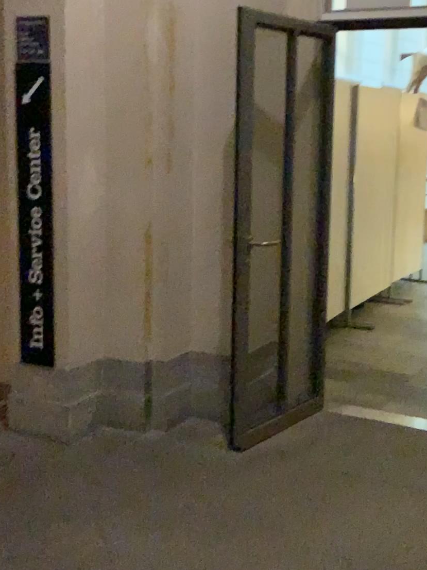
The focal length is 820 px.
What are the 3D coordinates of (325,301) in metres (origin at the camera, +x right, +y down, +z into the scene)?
(0.66, 0.09, 4.84)

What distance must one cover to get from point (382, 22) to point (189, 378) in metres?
2.16

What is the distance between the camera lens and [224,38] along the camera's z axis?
166 inches

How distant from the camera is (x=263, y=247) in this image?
457 centimetres

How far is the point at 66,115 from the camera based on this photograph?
13.4 ft

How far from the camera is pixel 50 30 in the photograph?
156 inches

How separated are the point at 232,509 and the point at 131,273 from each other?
4.44 ft

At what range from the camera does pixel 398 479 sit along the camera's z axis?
149 inches

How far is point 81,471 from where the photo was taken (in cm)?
384

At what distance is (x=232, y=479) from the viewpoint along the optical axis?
380cm

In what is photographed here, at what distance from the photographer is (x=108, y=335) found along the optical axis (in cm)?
430

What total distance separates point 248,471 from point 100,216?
57.2 inches

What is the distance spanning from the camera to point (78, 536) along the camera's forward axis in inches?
128

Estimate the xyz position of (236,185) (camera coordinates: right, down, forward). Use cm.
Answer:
(12, -54, 440)

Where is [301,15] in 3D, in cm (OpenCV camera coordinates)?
(48, -145, 436)
